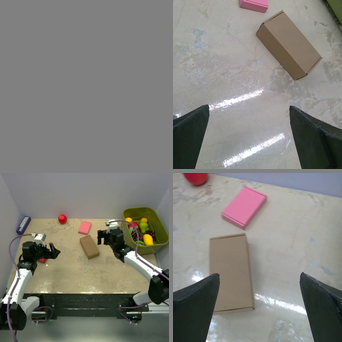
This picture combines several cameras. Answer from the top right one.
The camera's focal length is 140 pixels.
From one end to the other, the paper box near 289,44 is roughly eighteen centimetres.
Measured across, the paper box near 289,44 comes to eleven centimetres.
